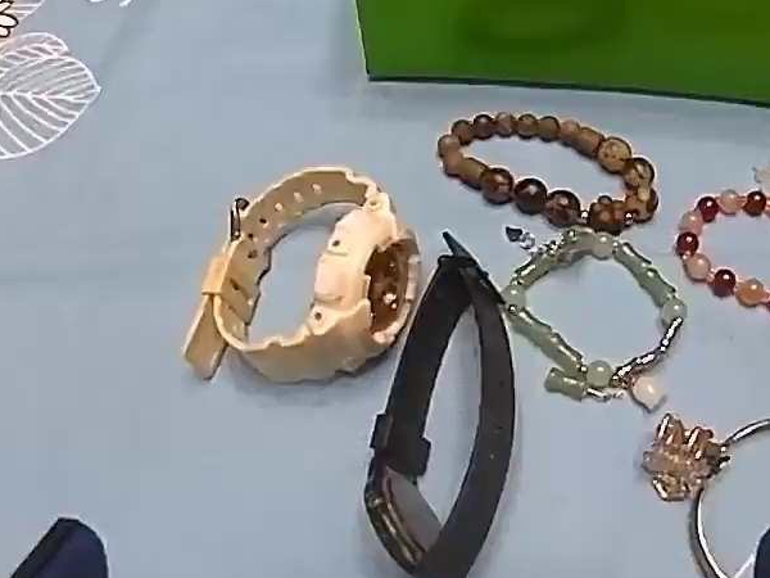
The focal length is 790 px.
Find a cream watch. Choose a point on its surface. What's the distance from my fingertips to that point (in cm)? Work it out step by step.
Where the fingertips would meet: pixel (426, 503), depth ≈ 13.1 cm
Cream watch: pixel (366, 280), depth ≈ 21.5 cm
Forward = object depth − fingertip depth = 21.5 − 13.1 = 8.4 cm
Right of the fingertips ≈ -1.6 cm
Down from the fingertips ≈ -3.9 cm
Straight-line distance = √(forward² + right² + down²) = √(8.4² + (-1.6)² + (-3.9)²) = 9.4 cm
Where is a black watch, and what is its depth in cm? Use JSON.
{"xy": [430, 547], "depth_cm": 18.5}
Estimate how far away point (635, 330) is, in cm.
24.3
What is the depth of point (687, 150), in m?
0.277
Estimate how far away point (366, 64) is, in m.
0.293
